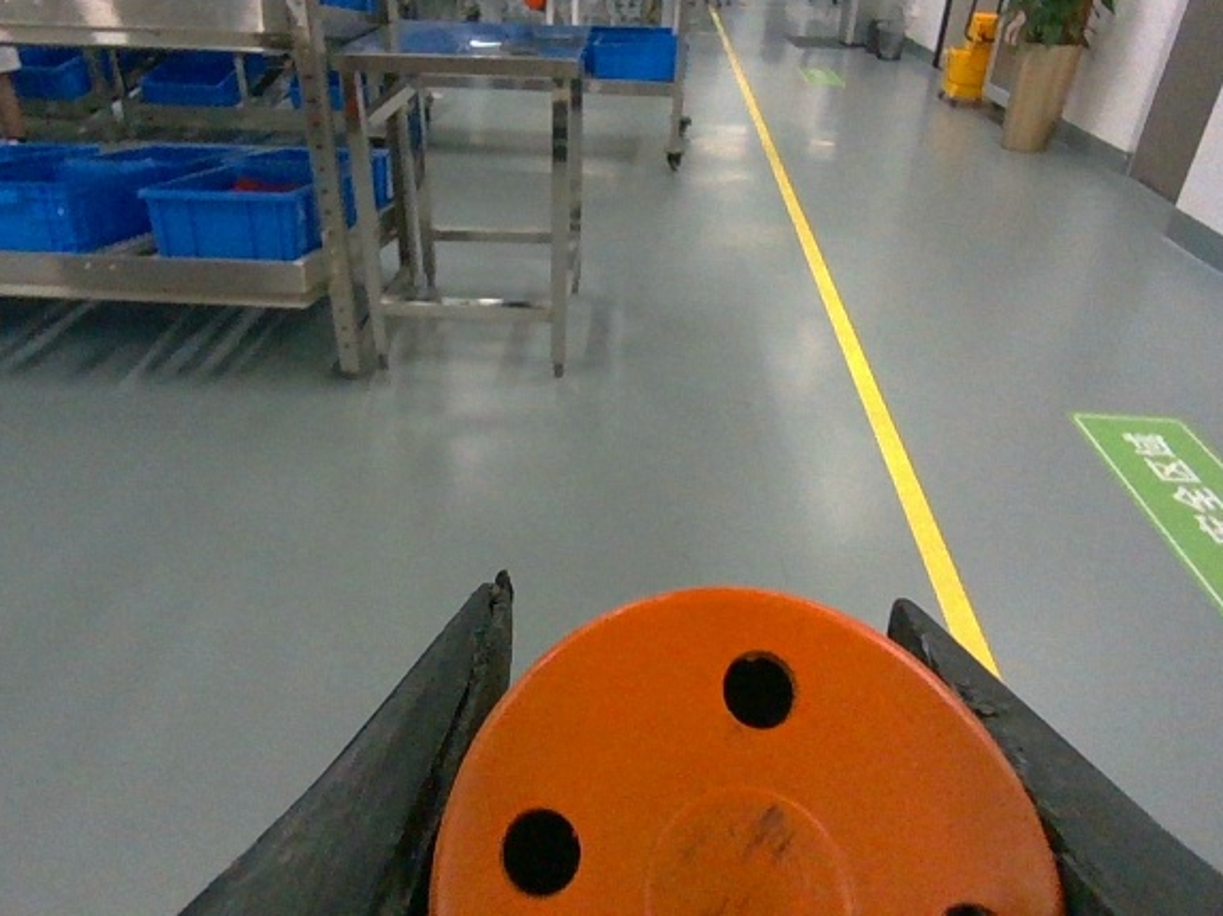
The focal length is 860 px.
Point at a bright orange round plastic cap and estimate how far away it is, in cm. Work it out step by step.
Location: (726, 750)
Endpoints: (470, 752), (999, 752)
Size in the image = 999 − 470 = 529 px
Actual size ≈ 4.0 cm
Depth = focal length × actual size / size in the image = 860 × 4.0 / 529 = 6.5 cm
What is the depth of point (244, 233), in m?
1.94
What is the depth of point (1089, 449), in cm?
204.1
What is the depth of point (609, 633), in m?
0.07
